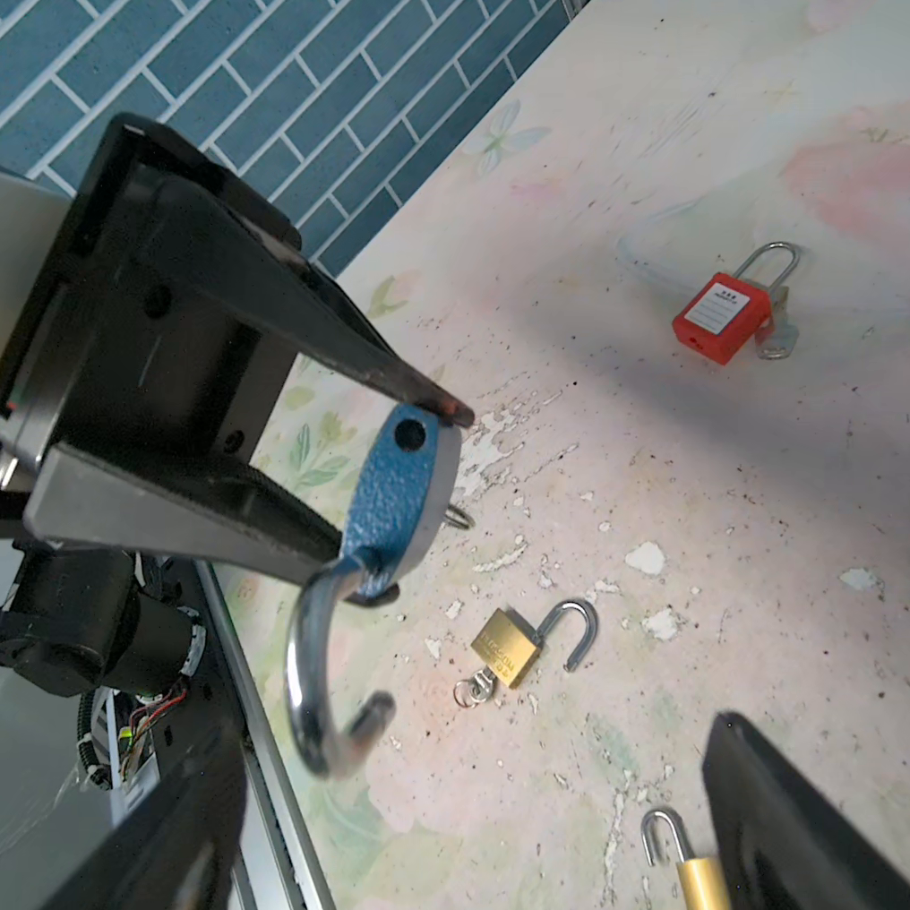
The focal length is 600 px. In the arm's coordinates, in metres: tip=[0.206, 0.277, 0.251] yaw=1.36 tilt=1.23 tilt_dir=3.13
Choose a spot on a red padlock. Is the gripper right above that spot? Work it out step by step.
Red padlock: at (729, 308)
Where the gripper would land: (738, 880)
Gap right in the image ~ 0.076 m
Gap up in the image ~ 0.264 m
Image right, in the arm's axes = (cos(yaw), sin(yaw)) = (cos(1.36), sin(1.36)) = (0.209, 0.978)
Image up, in the arm's axes = (-sin(yaw), cos(yaw)) = (-0.978, 0.209)
Move = gap right * image right + gap up * image up = 0.076 * (0.209, 0.978) + 0.264 * (-0.978, 0.209) = (-0.242, 0.130) m
New position = tip + move = (0.206, 0.277) + (-0.242, 0.130) = (-0.036, 0.407) m
Distance to move = sqrt((-0.242)**2 + 0.130**2) = 0.275 m
Lined up (within 0.02 m)? 0.275 >= 0.02, so no
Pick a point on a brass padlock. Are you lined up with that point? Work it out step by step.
Brass padlock: at (699, 872)
Where the gripper would land: (738, 880)
Gap right in the image ~ -0.014 m
Gap up in the image ~ 0.002 m
Image right, in the arm's axes = (cos(yaw), sin(yaw)) = (cos(1.36), sin(1.36)) = (0.209, 0.978)
Image up, in the arm's axes = (-sin(yaw), cos(yaw)) = (-0.978, 0.209)
Move = gap right * image right + gap up * image up = -0.014 * (0.209, 0.978) + 0.002 * (-0.978, 0.209) = (-0.005, -0.013) m
New position = tip + move = (0.206, 0.277) + (-0.005, -0.013) = (0.201, 0.264) m
Distance to move = sqrt((-0.005)**2 + (-0.013)**2) = 0.014 m
Lined up (within 0.02 m)? 0.014 < 0.02, so yes
